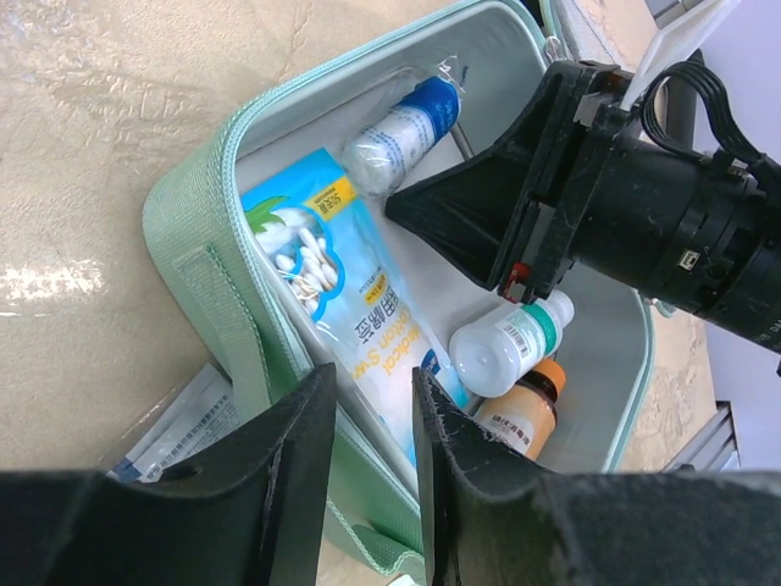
Q: Where is the medicine kit left-right relative to the gripper fingers, and how far in cm?
A: Left 3.1 cm
Q: In which lateral direction, left or right, does the orange cap sit relative to the gripper?
A: Right
Q: Along the gripper's forward direction, how far do the fingertips have left to the blue label at (435, 97) in cm?
A: 18.1 cm
Q: How far is the orange cap beyond where the jaws currently end, along the gripper axis in cm?
A: 9.3 cm
Q: How much more must the gripper move forward for its fingers to be level with the medicine kit in cm?
A: 1.7 cm
